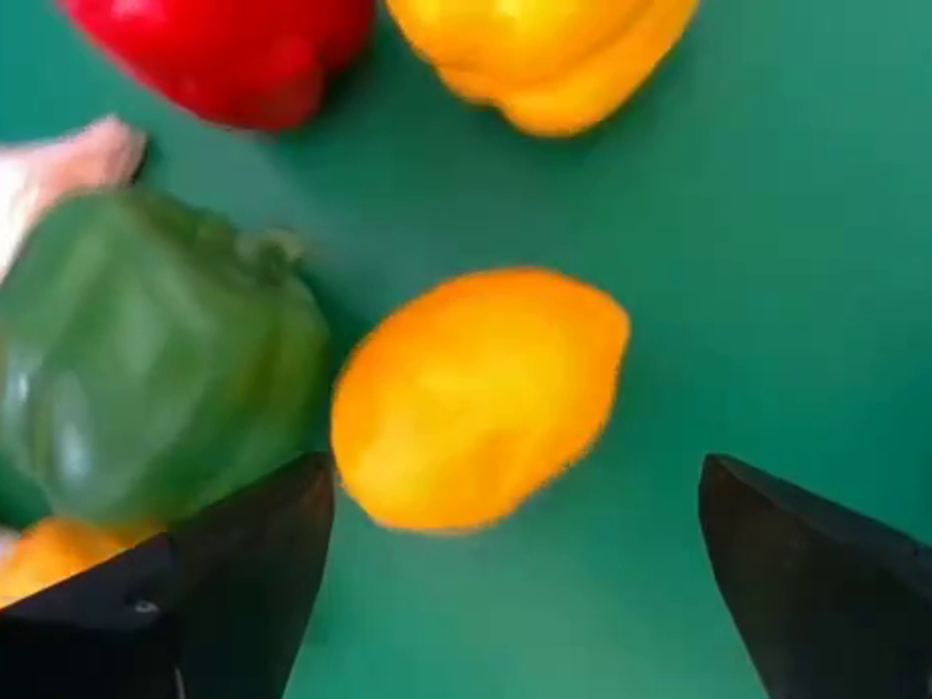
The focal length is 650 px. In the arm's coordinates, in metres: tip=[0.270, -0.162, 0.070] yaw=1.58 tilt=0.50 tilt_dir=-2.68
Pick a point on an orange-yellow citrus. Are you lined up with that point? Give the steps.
Orange-yellow citrus: pixel (478, 395)
Spot straight below the gripper: (543, 472)
Gap right in the image ~ -0.013 m
Gap up in the image ~ 0.016 m
Image right, in the arm's axes = (cos(yaw), sin(yaw)) = (cos(1.58), sin(1.58)) = (-0.009, 1.000)
Image up, in the arm's axes = (-sin(yaw), cos(yaw)) = (-1.000, -0.009)
Move = gap right * image right + gap up * image up = -0.013 * (-0.009, 1.000) + 0.016 * (-1.000, -0.009) = (-0.016, -0.013) m
Goal = tip + move = (0.270, -0.162) + (-0.016, -0.013) = (0.254, -0.175) m
Length of the move = sqrt((-0.016)**2 + (-0.013)**2) = 0.021 m
Lined up (within 0.02 m)? 0.021 >= 0.02, so no
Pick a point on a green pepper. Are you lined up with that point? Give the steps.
Green pepper: pixel (145, 351)
Spot straight below the gripper: (543, 472)
Gap right in the image ~ -0.086 m
Gap up in the image ~ 0.026 m
Image right, in the arm's axes = (cos(yaw), sin(yaw)) = (cos(1.58), sin(1.58)) = (-0.009, 1.000)
Image up, in the arm's axes = (-sin(yaw), cos(yaw)) = (-1.000, -0.009)
Move = gap right * image right + gap up * image up = -0.086 * (-0.009, 1.000) + 0.026 * (-1.000, -0.009) = (-0.025, -0.086) m
Goal = tip + move = (0.270, -0.162) + (-0.025, -0.086) = (0.245, -0.248) m
Length of the move = sqrt((-0.025)**2 + (-0.086)**2) = 0.090 m
Lined up (within 0.02 m)? 0.090 >= 0.02, so no
